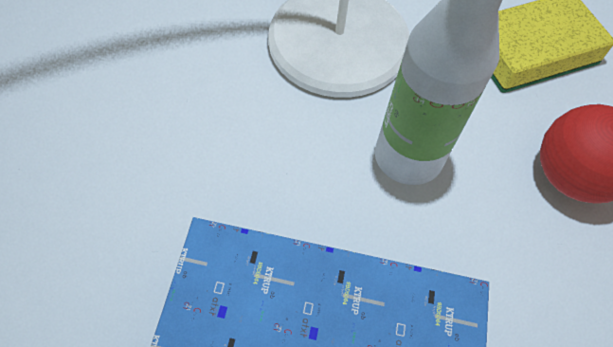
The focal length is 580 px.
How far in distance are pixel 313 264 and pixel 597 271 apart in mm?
235

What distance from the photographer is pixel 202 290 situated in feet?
1.245

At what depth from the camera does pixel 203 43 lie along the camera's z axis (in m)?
0.559

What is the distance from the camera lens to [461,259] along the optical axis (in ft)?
1.531

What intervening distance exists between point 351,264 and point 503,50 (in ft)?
0.866

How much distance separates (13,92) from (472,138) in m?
0.419

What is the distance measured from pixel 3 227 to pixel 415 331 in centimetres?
32.8

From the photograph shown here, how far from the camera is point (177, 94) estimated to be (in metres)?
0.528

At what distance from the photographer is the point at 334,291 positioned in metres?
0.385

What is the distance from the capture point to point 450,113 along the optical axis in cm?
40.5

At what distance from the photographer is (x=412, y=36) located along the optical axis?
1.269 feet

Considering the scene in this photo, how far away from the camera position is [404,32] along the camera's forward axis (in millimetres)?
555

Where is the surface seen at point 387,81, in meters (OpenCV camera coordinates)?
(0.073, -0.084, 0.534)

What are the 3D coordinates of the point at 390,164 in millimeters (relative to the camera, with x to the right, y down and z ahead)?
(69, -7, 483)
